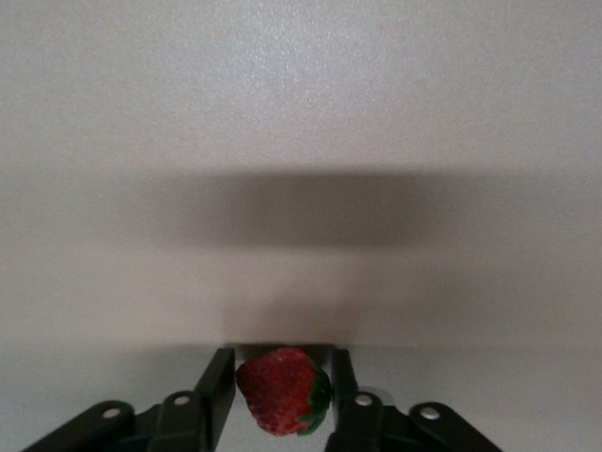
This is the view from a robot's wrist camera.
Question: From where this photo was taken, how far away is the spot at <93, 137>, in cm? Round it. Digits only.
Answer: 13

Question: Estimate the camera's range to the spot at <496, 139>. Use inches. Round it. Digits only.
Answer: 5

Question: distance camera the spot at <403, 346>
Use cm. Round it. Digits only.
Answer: 15

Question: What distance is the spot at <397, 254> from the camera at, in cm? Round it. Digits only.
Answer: 14

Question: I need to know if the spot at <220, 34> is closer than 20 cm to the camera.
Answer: yes

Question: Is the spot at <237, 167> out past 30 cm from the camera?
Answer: no

